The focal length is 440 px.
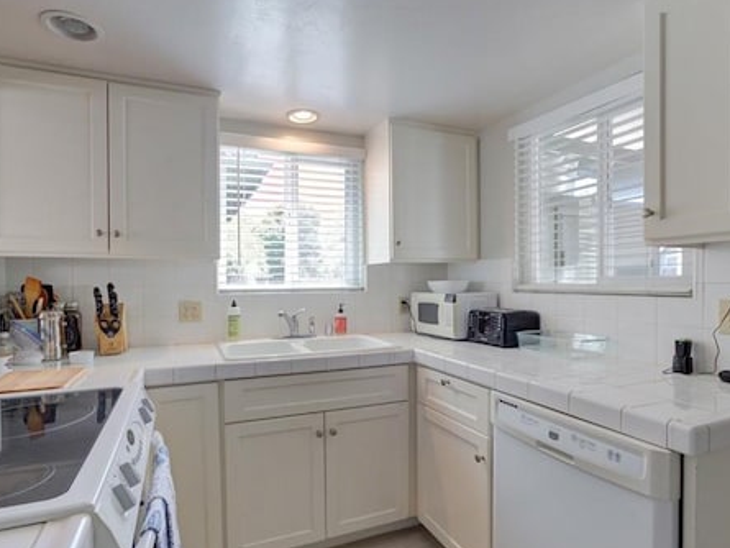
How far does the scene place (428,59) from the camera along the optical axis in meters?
1.76

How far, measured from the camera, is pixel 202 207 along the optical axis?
200 centimetres

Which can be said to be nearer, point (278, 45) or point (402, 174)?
point (278, 45)

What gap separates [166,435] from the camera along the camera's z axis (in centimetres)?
162

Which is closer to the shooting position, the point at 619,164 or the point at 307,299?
the point at 619,164

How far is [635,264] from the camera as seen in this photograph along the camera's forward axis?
1.81m

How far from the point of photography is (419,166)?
2.47 m

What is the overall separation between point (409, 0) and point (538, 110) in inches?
43.7

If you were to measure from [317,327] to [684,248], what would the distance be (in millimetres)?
1726

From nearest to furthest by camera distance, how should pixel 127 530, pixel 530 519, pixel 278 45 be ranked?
pixel 127 530
pixel 530 519
pixel 278 45

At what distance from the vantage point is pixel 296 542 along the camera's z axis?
1815 millimetres

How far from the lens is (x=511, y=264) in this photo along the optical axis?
7.89 ft

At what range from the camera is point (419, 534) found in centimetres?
208

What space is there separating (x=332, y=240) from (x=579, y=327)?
140 centimetres

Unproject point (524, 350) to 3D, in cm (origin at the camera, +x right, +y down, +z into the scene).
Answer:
(73, 35, 201)

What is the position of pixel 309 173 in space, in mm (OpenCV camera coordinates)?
(-328, -582, 2556)

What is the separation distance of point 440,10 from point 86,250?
162 centimetres

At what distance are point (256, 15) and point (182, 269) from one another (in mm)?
1267

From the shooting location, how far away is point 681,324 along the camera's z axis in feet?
5.26

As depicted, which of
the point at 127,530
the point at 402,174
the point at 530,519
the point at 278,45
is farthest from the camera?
the point at 402,174

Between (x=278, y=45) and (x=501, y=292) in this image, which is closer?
(x=278, y=45)

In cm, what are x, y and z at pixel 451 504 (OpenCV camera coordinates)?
(36, 96, 178)

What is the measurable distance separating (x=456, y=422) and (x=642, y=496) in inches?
30.0
